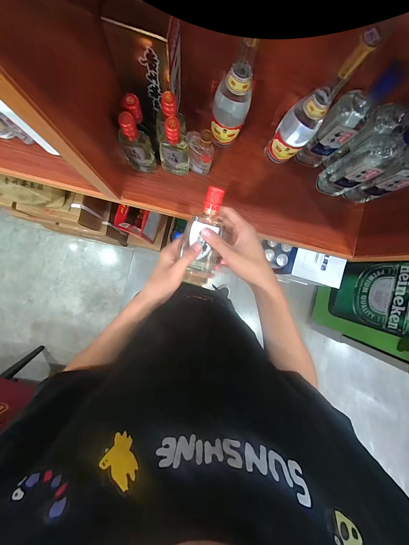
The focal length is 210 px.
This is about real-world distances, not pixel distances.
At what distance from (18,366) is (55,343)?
28.2cm

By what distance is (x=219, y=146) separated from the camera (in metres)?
0.524

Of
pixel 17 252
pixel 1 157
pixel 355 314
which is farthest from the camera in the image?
pixel 17 252

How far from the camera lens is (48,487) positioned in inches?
6.05

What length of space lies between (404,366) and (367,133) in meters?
0.972

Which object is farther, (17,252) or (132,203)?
(17,252)

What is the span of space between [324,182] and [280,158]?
0.127m

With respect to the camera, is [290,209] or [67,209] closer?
[290,209]

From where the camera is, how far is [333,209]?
570 millimetres

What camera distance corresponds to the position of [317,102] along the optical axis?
1.229 ft

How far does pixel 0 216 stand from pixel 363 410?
124.53 inches

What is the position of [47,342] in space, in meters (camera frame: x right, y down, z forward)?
(-1.118, 0.502, 1.512)

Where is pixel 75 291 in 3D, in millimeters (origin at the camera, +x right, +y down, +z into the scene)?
(-919, 133, 1511)

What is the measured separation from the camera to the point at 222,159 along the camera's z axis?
52.5 centimetres

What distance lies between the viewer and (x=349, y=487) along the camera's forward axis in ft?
0.634

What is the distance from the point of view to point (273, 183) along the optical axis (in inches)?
22.20

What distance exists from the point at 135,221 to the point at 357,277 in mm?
1340

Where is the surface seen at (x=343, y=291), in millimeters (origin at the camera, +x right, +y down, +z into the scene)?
(885, 121, 1344)

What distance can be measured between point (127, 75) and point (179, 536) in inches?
23.45

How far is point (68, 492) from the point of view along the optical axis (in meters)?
0.149

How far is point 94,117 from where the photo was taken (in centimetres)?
32.9

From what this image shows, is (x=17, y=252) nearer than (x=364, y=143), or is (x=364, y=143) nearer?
(x=364, y=143)

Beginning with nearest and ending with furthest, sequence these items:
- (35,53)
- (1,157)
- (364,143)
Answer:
(35,53) → (364,143) → (1,157)
